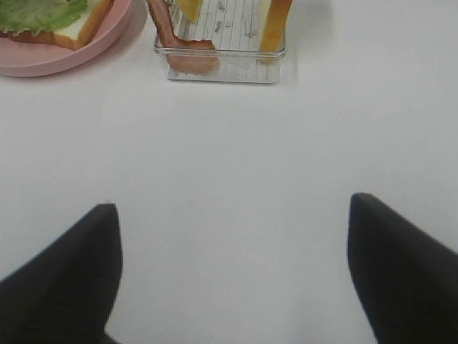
Q: How much farther forward along the gripper's axis is the bread slice at pixel <78, 35> than the fingertips, in cm?
A: 39.6 cm
Q: How far is the bread slice at pixel <78, 35> laterally from where the fingertips are, in cm?
A: left 15.8 cm
